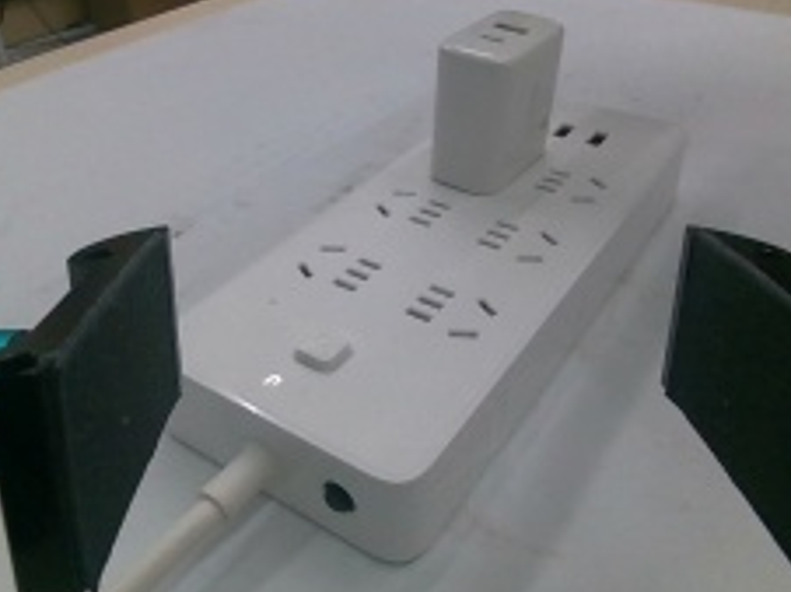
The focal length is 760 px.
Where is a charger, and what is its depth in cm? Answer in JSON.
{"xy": [498, 96], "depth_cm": 24.1}
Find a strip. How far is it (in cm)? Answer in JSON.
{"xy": [439, 324], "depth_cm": 20.8}
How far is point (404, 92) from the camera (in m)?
0.418
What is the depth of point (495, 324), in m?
0.208
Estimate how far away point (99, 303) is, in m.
0.083
